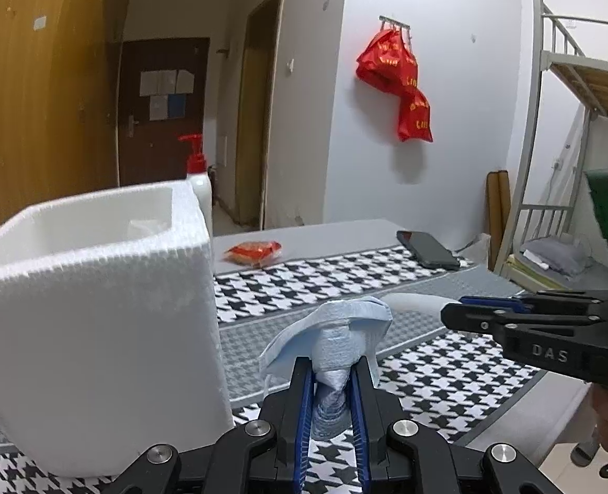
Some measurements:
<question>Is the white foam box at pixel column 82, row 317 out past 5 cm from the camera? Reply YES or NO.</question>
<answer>YES</answer>
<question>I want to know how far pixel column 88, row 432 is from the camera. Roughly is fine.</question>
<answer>14 cm</answer>
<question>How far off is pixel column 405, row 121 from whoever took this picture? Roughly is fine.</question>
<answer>151 cm</answer>
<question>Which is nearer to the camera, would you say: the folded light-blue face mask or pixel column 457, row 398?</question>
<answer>the folded light-blue face mask</answer>
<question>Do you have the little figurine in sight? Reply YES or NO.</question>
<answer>NO</answer>
